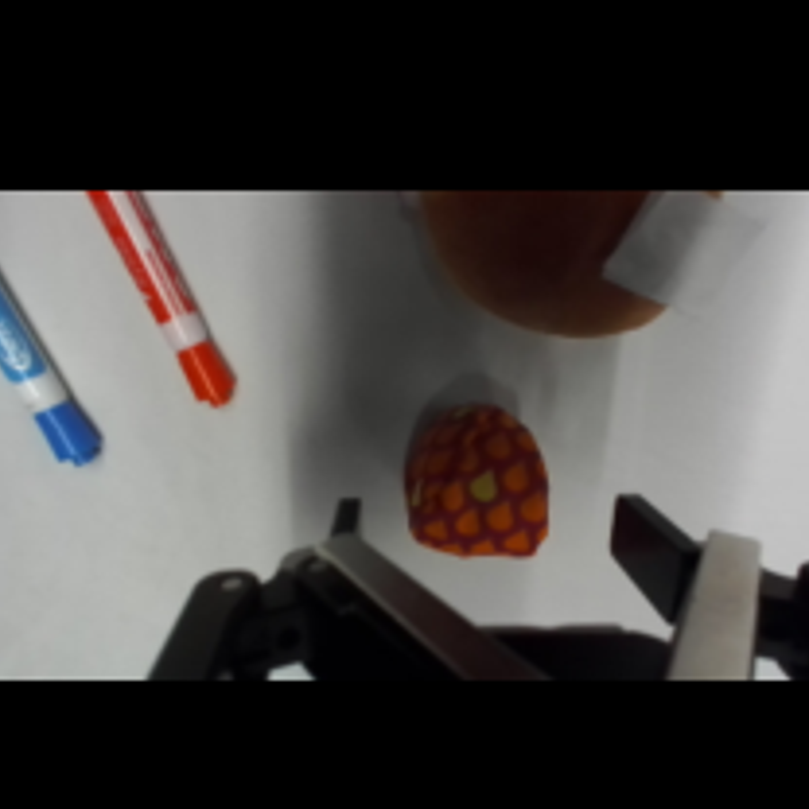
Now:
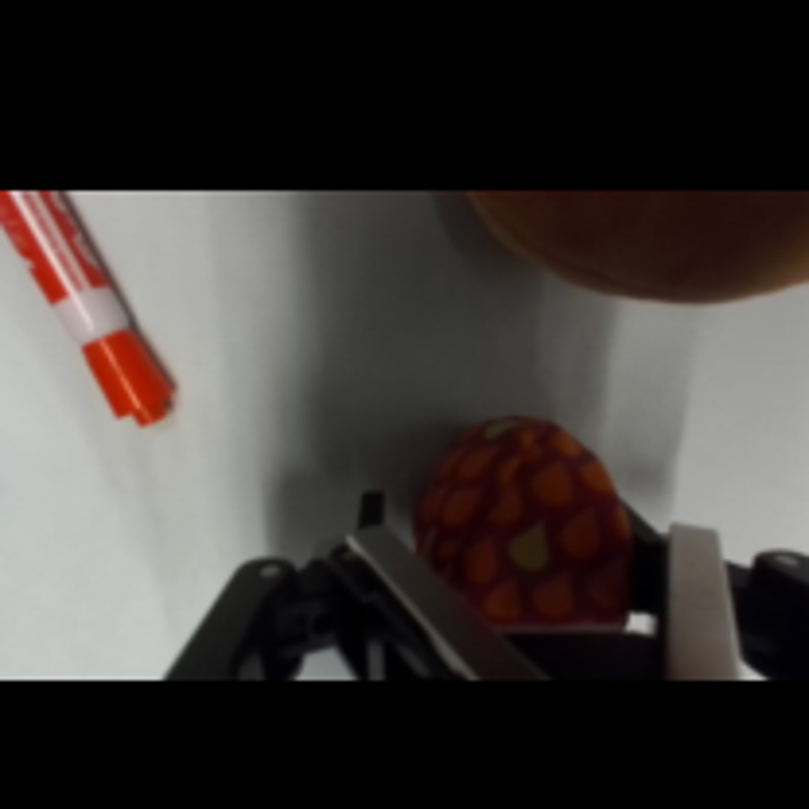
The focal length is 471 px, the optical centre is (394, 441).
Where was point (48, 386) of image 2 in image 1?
[147, 378]
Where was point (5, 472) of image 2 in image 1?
[113, 437]
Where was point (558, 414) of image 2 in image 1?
[507, 405]
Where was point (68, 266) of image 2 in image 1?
[172, 298]
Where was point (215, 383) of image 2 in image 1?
[264, 378]
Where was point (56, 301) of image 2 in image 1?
[162, 322]
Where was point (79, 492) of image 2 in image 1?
[164, 453]
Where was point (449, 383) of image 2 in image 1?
[429, 382]
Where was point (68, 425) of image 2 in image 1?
[159, 406]
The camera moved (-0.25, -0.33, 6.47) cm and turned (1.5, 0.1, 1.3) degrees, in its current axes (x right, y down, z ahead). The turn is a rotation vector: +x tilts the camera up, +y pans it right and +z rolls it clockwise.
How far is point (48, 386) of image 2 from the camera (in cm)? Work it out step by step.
In image 1: (147, 378)
Lens distortion: small
Corrected for the turn = (147, 378) rotated by (-1.5, -0.1, -1.3) degrees = (145, 396)
Shift in x = 145 - 48 = 97 px
Pixels from centre = 145 - 394 = -249 px
Depth = (focal length × move right - pixels from centre × move ahead) / shift = (471 × (-0.25) - (-249) × 6.47) / 97 = (-117.75 - (-1611.03)) / 97 = 1493.28 / 97 = 15.4 cm
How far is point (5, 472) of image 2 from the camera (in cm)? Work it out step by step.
In image 1: (113, 437)
Lens distortion: small
Corrected for the turn = (113, 437) rotated by (-1.5, -0.1, -1.3) degrees = (112, 456)
Shift in x = 112 - 5 = 107 px
Pixels from centre = 112 - 394 = -282 px
Depth = (focal length × move right - pixels from centre × move ahead) / shift = (471 × (-0.25) - (-282) × 6.47) / 107 = (-117.75 - (-1824.54)) / 107 = 1706.79 / 107 = 16.0 cm
